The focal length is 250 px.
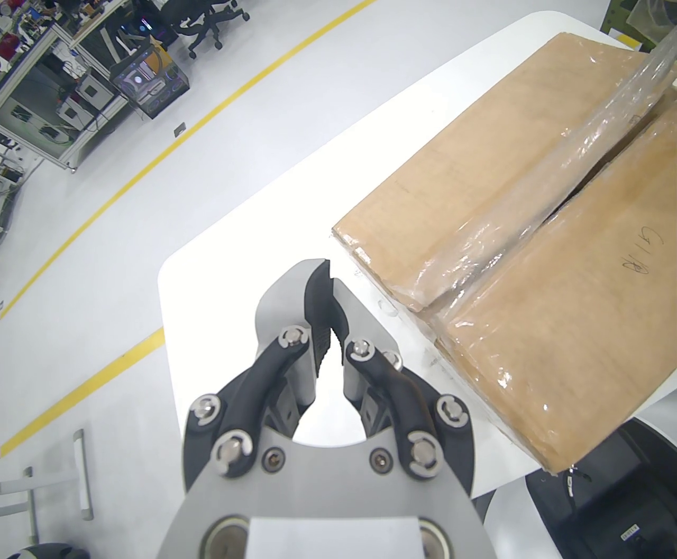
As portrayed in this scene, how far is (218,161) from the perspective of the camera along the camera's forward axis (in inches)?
64.97

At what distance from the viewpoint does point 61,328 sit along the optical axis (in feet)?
5.668

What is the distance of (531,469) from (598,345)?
20.8 cm

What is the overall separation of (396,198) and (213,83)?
2.619m

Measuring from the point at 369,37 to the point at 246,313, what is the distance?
6.585 ft

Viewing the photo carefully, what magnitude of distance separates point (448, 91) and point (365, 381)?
55.1 cm

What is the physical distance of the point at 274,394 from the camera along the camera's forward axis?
0.078 m

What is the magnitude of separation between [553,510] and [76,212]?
11.576 feet

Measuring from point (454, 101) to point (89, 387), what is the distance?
2155 millimetres

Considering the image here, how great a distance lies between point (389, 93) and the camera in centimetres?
133.0

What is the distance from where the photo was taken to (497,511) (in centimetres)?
49.3

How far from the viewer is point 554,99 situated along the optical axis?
0.199m

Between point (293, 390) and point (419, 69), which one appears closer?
point (293, 390)

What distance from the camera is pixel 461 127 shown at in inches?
8.89

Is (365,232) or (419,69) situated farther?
(419,69)

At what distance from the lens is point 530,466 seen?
0.259 metres

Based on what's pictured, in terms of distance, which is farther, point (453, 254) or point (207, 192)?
point (207, 192)

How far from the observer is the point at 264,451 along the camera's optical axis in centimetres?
6.0

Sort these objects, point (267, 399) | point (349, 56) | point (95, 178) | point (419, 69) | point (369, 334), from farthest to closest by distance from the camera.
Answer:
point (95, 178), point (349, 56), point (419, 69), point (369, 334), point (267, 399)

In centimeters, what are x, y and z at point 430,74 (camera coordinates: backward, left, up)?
(-45.7, -19.2, 39.2)

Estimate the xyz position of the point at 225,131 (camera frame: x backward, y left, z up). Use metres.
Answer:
(-1.734, 0.724, 1.062)

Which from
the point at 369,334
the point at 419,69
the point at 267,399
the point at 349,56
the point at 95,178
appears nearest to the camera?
the point at 267,399

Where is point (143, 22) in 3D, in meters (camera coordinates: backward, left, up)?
(-2.458, 2.036, 2.854)
